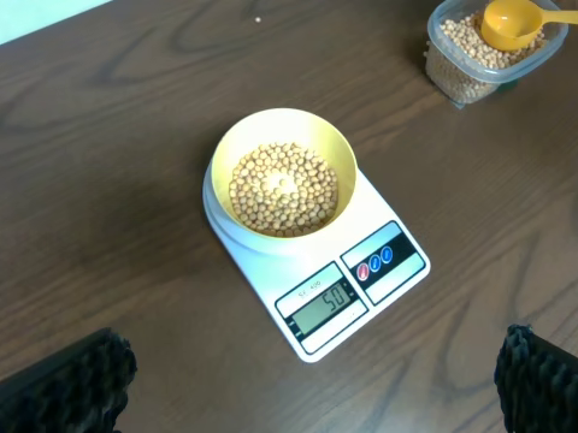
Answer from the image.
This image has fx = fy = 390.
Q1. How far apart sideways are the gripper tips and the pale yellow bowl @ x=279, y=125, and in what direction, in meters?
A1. 0.035 to the left

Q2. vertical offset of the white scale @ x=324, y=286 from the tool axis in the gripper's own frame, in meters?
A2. 0.139 down

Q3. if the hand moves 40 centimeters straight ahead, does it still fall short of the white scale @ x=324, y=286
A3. No

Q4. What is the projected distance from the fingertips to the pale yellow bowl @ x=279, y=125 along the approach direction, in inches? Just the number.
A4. 11.1

